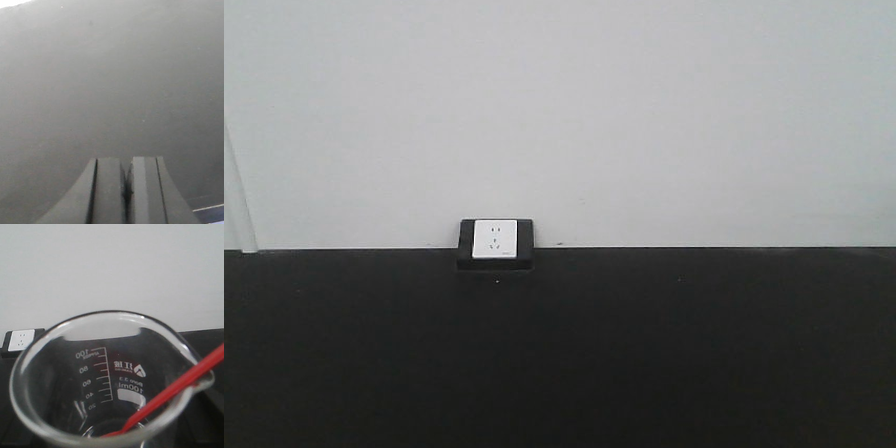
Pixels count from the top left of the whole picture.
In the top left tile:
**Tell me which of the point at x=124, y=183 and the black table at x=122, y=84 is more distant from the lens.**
The black table at x=122, y=84.

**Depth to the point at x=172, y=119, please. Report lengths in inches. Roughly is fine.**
12 inches.

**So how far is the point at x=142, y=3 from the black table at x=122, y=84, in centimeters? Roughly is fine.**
28 centimeters.

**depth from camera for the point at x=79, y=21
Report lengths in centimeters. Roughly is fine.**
59 centimeters.

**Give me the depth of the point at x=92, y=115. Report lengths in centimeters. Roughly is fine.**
34 centimeters.

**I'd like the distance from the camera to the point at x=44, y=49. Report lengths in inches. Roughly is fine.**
21 inches.

